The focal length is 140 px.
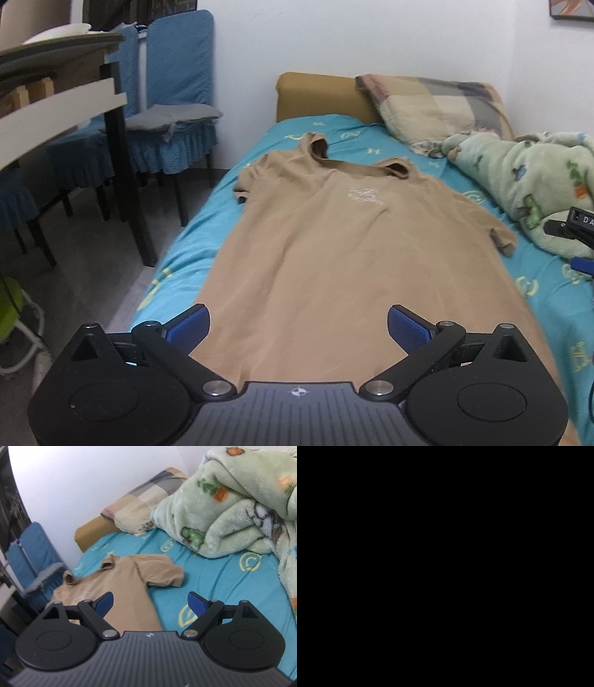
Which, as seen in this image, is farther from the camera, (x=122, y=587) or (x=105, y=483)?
(x=105, y=483)

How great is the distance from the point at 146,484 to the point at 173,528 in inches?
25.44

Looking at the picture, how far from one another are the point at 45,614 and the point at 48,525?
1.399 metres

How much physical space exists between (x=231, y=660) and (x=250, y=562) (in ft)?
1.038

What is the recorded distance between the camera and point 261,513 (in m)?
0.216

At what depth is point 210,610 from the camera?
0.077 meters

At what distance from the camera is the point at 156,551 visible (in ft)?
1.808

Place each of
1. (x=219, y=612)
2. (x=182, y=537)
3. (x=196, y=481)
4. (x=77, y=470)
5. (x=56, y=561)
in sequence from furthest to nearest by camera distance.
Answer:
(x=56, y=561) → (x=77, y=470) → (x=182, y=537) → (x=196, y=481) → (x=219, y=612)

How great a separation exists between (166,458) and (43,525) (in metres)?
1.318

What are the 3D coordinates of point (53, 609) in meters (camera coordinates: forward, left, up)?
(0.072, 0.065, -0.033)

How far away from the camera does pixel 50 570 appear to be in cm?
98.3

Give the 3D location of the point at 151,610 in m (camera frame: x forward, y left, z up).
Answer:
(0.274, -0.002, -0.104)

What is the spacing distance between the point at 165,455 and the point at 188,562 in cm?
106.4

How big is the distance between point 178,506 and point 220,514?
0.124 meters

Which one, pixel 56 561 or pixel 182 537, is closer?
pixel 182 537

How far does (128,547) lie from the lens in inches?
25.95

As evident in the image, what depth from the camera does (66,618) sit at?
0.064 m

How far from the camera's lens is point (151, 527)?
2.600 ft

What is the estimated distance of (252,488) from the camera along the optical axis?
0.197 metres

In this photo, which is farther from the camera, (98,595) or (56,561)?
(56,561)

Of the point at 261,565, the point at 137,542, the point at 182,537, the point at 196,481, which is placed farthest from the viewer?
the point at 137,542

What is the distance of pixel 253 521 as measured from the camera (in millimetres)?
248

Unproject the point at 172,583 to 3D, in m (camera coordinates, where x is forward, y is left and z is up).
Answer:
(0.333, -0.053, -0.055)
